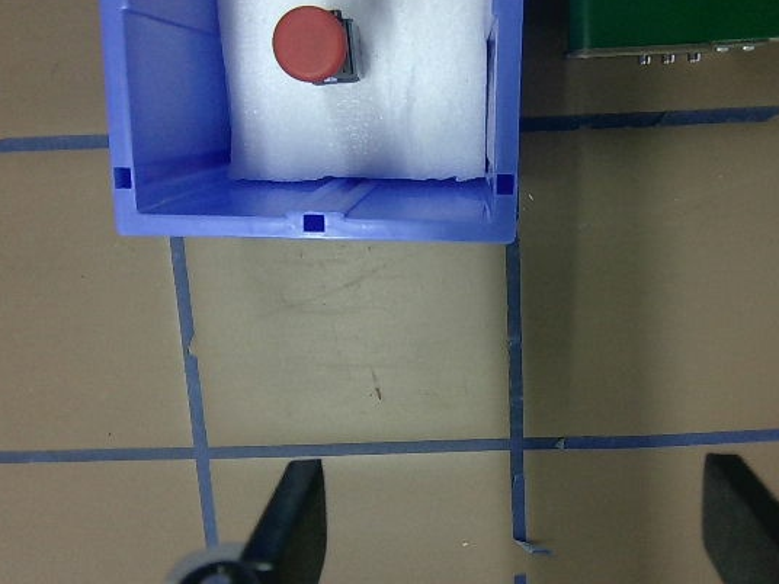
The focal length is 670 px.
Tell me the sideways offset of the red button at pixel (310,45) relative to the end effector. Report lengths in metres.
left 0.090
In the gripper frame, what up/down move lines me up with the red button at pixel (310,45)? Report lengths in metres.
up 0.134
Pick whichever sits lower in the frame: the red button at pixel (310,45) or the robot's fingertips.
the robot's fingertips
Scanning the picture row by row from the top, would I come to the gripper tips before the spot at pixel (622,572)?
yes
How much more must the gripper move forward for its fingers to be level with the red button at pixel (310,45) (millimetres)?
203
